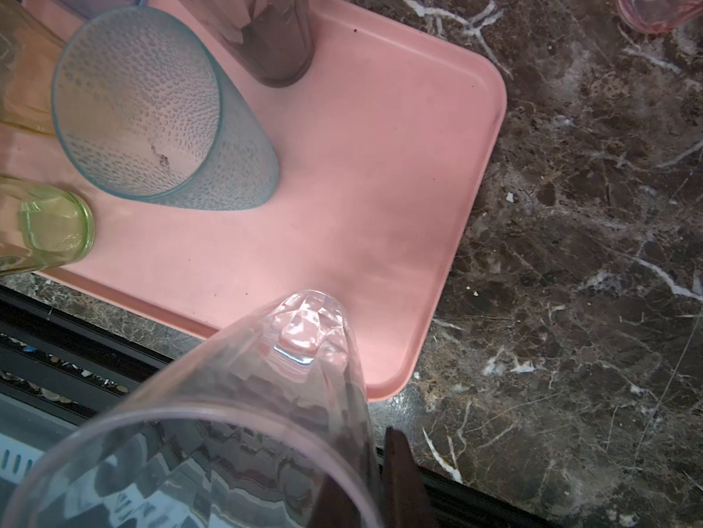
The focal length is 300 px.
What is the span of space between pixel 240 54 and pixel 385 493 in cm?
23.9

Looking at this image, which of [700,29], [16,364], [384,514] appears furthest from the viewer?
[16,364]

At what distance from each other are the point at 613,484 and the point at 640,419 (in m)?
0.06

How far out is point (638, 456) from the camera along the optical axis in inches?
9.53

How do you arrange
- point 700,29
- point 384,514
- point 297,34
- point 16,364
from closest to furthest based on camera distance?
point 384,514
point 297,34
point 700,29
point 16,364

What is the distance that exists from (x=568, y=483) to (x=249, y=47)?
0.40 metres

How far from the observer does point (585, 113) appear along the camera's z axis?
9.37 inches

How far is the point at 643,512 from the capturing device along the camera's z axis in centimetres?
24.3

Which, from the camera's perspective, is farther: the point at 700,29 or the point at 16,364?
the point at 16,364

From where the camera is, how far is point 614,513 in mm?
245

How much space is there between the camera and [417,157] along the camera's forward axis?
246 millimetres

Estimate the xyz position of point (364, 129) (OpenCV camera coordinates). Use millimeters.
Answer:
(11, -101, 249)

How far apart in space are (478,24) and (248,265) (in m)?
0.26

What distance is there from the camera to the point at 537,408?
0.25 meters

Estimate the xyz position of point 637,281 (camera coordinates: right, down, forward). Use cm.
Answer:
(23.8, 1.4, 23.8)

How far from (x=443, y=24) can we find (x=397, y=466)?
0.29 meters

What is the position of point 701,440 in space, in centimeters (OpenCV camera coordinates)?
(29.9, 14.0, 23.7)

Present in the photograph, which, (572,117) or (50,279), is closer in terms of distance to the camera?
(572,117)

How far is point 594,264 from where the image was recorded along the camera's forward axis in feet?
0.79

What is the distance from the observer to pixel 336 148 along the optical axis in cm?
25.2

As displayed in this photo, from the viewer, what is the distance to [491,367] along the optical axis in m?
0.25

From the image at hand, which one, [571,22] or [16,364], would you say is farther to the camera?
[16,364]

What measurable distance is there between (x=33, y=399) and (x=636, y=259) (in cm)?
53.6
